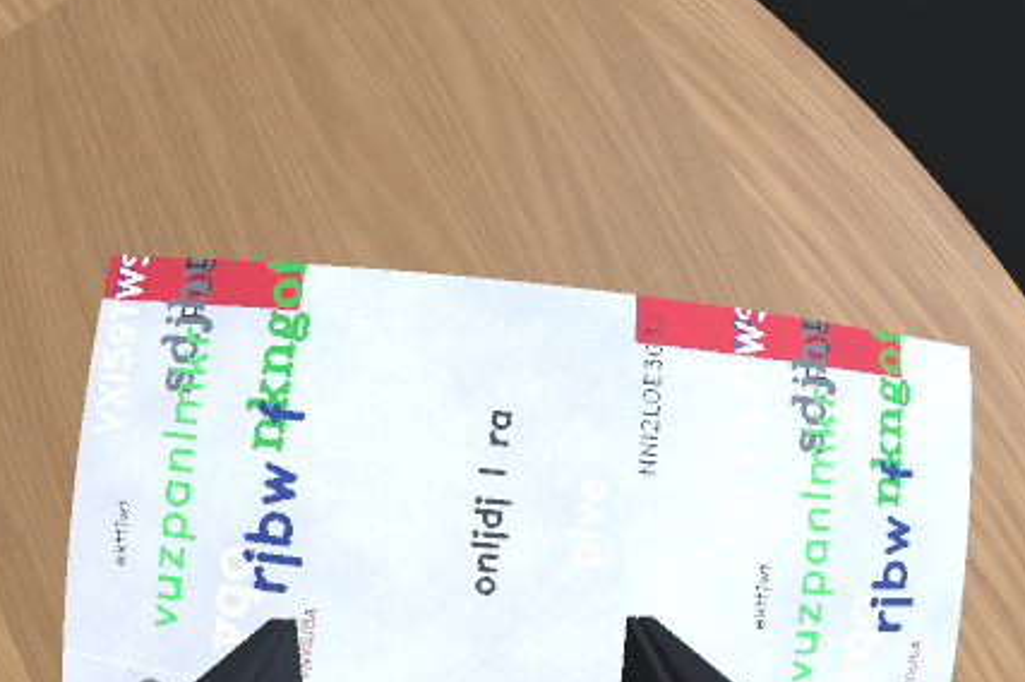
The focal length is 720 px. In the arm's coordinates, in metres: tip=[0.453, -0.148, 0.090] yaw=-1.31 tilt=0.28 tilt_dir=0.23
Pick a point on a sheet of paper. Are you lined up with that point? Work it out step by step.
Sheet of paper: pixel (507, 536)
Spot straight below the gripper: (459, 602)
Error right in the image ~ 0.014 m
Error up in the image ~ 0.019 m
Image right, in the arm's axes = (cos(yaw), sin(yaw)) = (cos(-1.31), sin(-1.31)) = (0.258, -0.966)
Image up, in the arm's axes = (-sin(yaw), cos(yaw)) = (0.966, 0.258)
Move = error right * image right + error up * image up = 0.014 * (0.258, -0.966) + 0.019 * (0.966, 0.258) = (0.022, -0.009) m
Target = tip + move = (0.453, -0.148) + (0.022, -0.009) = (0.475, -0.157) m
Length of the move = sqrt(0.022**2 + (-0.009)**2) = 0.024 m
Lined up (within 0.02 m)? 0.024 >= 0.02, so no
